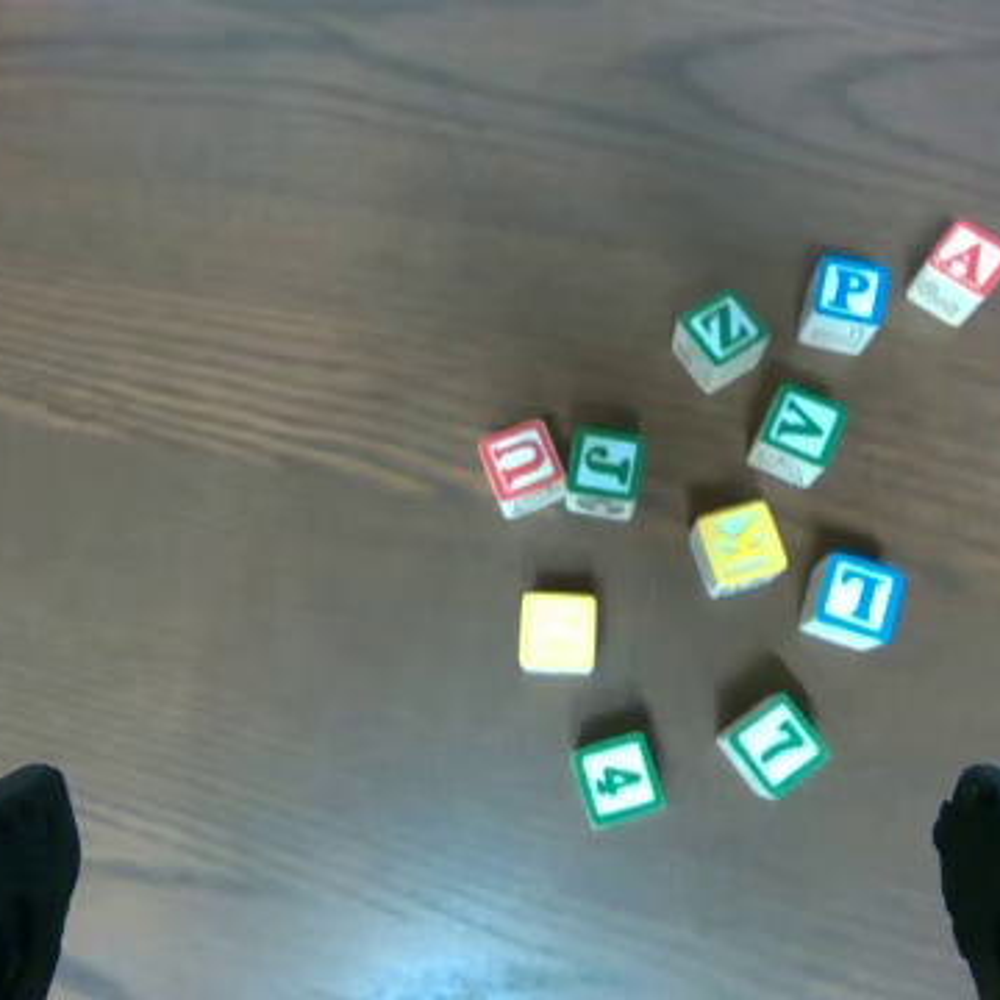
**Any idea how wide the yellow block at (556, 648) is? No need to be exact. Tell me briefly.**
About 3 cm across.

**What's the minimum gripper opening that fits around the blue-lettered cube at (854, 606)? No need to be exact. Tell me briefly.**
4 cm or so.

